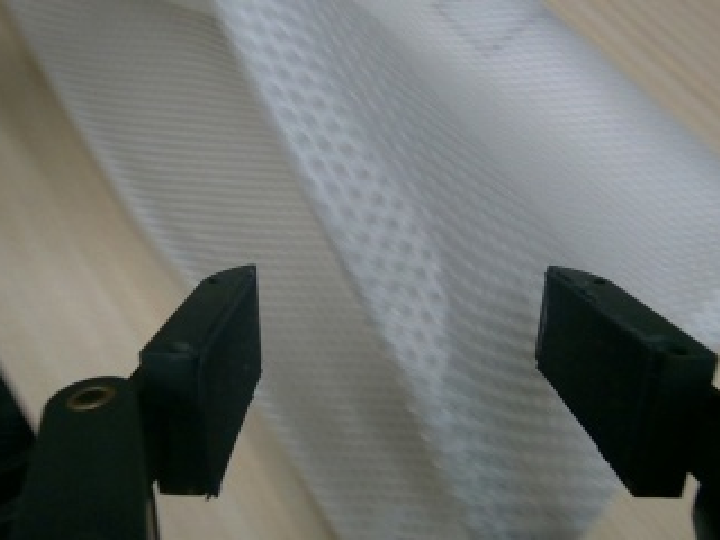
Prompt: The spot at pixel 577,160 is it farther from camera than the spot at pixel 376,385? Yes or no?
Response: Yes

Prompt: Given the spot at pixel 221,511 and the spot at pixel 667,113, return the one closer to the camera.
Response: The spot at pixel 221,511

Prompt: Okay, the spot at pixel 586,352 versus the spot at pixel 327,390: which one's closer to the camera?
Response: The spot at pixel 586,352

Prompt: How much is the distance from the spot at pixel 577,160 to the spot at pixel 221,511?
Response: 186 mm

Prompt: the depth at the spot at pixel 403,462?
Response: 167 mm

